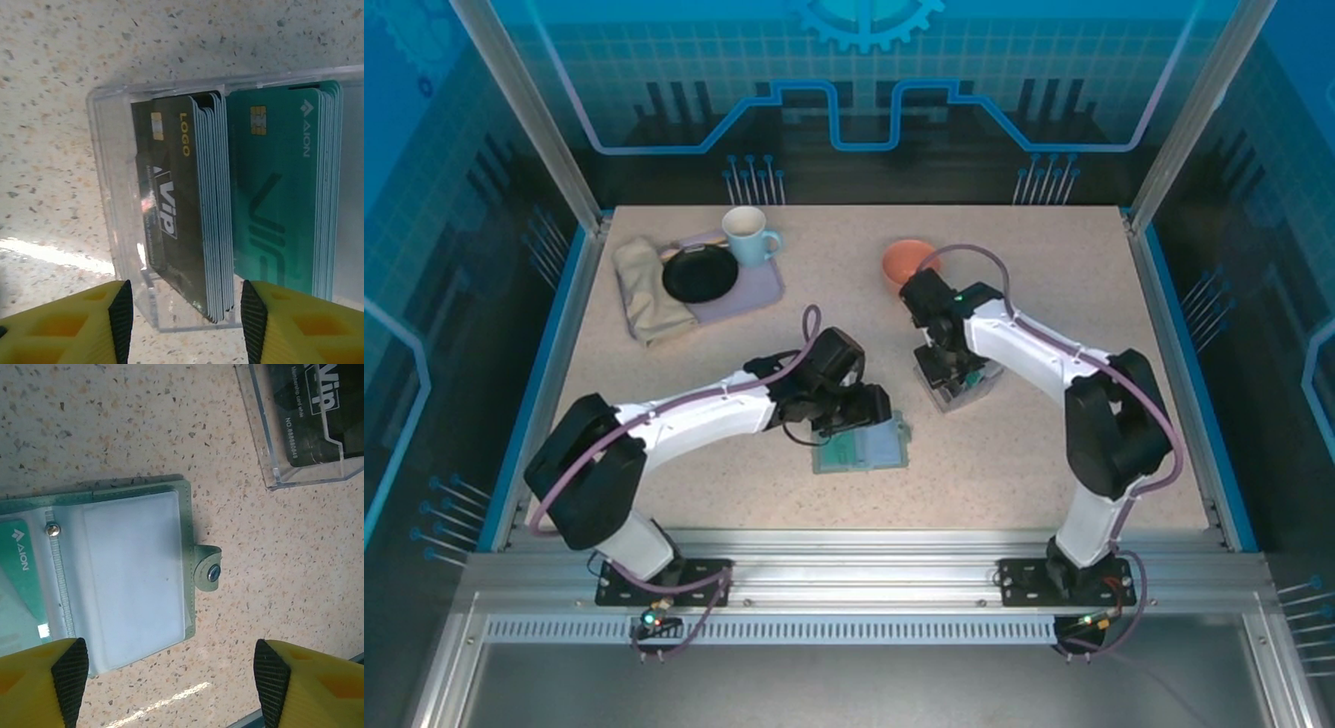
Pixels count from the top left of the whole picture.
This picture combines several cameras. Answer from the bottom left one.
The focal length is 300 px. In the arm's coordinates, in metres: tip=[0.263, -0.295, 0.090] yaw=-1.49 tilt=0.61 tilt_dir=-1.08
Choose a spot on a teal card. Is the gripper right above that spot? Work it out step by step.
Teal card: at (8, 562)
Where the gripper would land: (98, 586)
Gap right in the image ≈ -0.039 m
Gap up in the image ≈ 0.019 m
Image right, in the arm's axes = (cos(yaw), sin(yaw)) = (cos(-1.49), sin(-1.49)) = (0.081, -0.997)
Image up, in the arm's axes = (-sin(yaw), cos(yaw)) = (0.997, 0.081)
Move = gap right × image right + gap up × image up = -0.039 × (0.081, -0.997) + 0.019 × (0.997, 0.081) = (0.016, 0.040) m
Goal = tip + move = (0.263, -0.295) + (0.016, 0.040) = (0.279, -0.255) m
Length of the move = √(0.016² + 0.040²) = 0.043 m
Lined up (within 0.02 m)? 0.043 ≥ 0.02, so no
